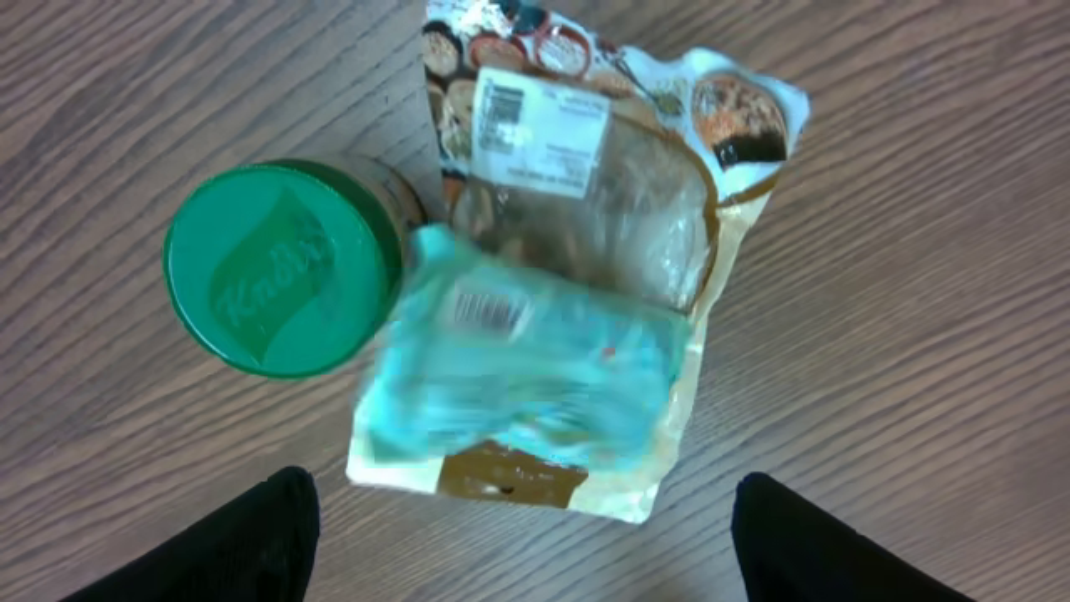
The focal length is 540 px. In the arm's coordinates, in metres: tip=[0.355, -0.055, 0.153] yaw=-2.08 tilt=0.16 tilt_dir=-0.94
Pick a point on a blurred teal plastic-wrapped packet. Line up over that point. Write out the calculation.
Blurred teal plastic-wrapped packet: pixel (535, 362)
Going straight down, the gripper lands at: (513, 323)
Error right in the picture ≈ 0.008 m
Error up in the picture ≈ -0.014 m
Picture right, in the arm's axes = (cos(yaw), sin(yaw)) = (cos(-2.08), sin(-2.08)) = (-0.487, -0.873)
Picture up, in the arm's axes = (-sin(yaw), cos(yaw)) = (0.873, -0.487)
Move = error right × picture right + error up × picture up = 0.008 × (-0.487, -0.873) + (-0.014) × (0.873, -0.487) = (-0.016, 0.000) m
New position = tip + move = (0.355, -0.055) + (-0.016, 0.000) = (0.339, -0.055) m
Distance to move = √((-0.016)² + 0.000²) = 0.016 m
Already lined up (within 0.02 m)? 0.016 < 0.02, so yes
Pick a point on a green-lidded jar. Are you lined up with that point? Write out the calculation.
Green-lidded jar: pixel (281, 265)
Going straight down, the gripper lands at: (513, 323)
Error right in the picture ≈ -0.067 m
Error up in the picture ≈ 0.024 m
Picture right, in the arm's axes = (cos(yaw), sin(yaw)) = (cos(-2.08), sin(-2.08)) = (-0.487, -0.873)
Picture up, in the arm's axes = (-sin(yaw), cos(yaw)) = (0.873, -0.487)
Move = error right × picture right + error up × picture up = -0.067 × (-0.487, -0.873) + 0.024 × (0.873, -0.487) = (0.054, 0.047) m
New position = tip + move = (0.355, -0.055) + (0.054, 0.047) = (0.409, -0.008) m
Distance to move = √(0.054² + 0.047²) = 0.072 m
Lined up (within 0.02 m)? 0.072 ≥ 0.02, so no
